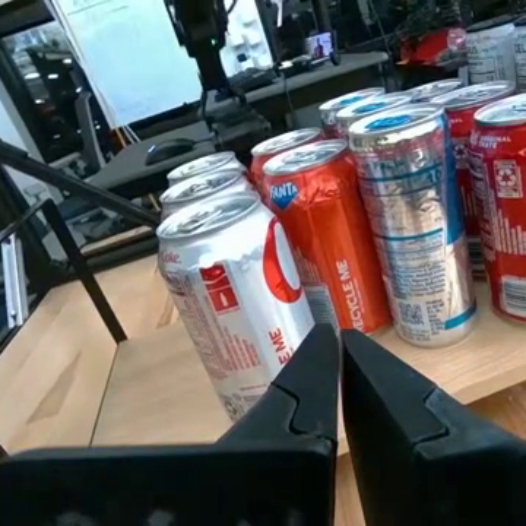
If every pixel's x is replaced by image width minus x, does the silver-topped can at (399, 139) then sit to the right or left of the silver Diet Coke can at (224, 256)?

left

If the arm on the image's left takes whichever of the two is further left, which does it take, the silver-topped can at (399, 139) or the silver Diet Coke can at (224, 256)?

the silver Diet Coke can

